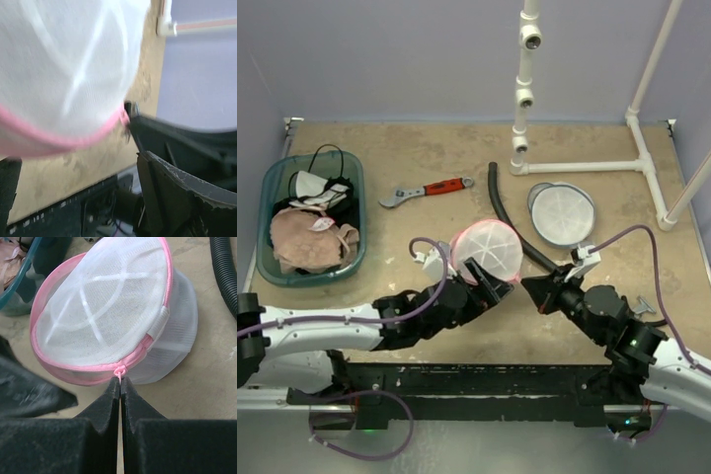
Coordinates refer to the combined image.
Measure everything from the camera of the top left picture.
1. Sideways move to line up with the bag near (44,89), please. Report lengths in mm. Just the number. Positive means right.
-16
